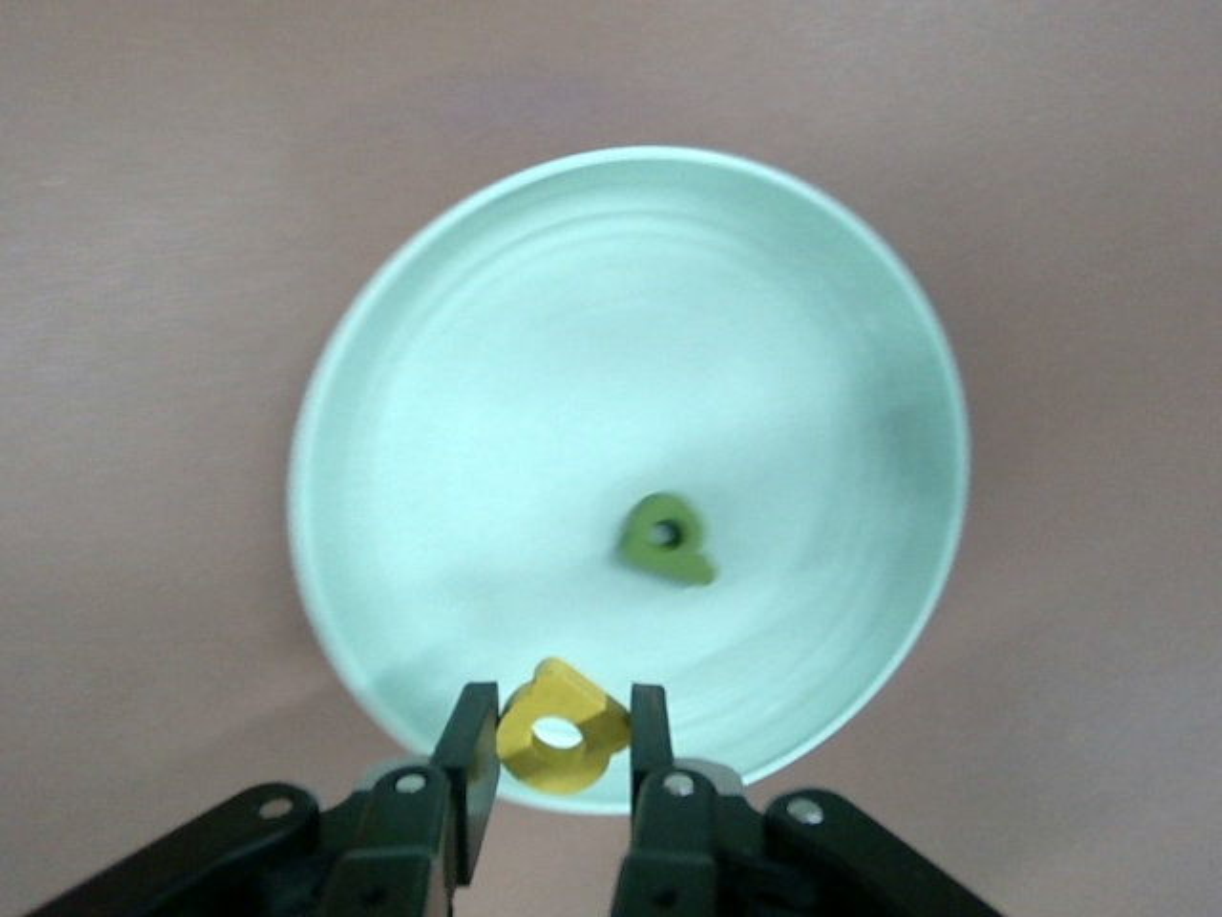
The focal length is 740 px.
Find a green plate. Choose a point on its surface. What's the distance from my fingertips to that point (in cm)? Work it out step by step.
Where the fingertips would meet: pixel (567, 730), depth ≈ 16.4 cm
Green plate: pixel (634, 323), depth ≈ 22.3 cm
Ahead = object depth - fingertip depth = 22.3 - 16.4 = 5.9 cm
Right of the fingertips ≈ 1.7 cm
Down from the fingertips ≈ -10.1 cm
Straight-line distance = √(ahead² + right² + down²) = √(5.9² + 1.7² + (-10.1)²) = 11.8 cm
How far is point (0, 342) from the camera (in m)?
0.198
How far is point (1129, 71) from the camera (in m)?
0.237
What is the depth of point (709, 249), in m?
0.217
